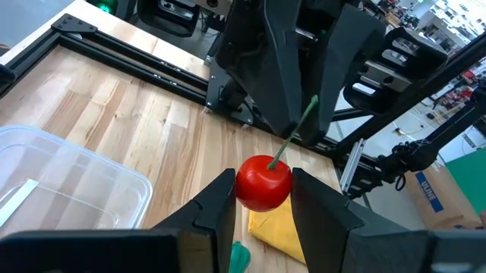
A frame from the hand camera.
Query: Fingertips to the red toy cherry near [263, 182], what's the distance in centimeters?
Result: 1.3 centimetres.
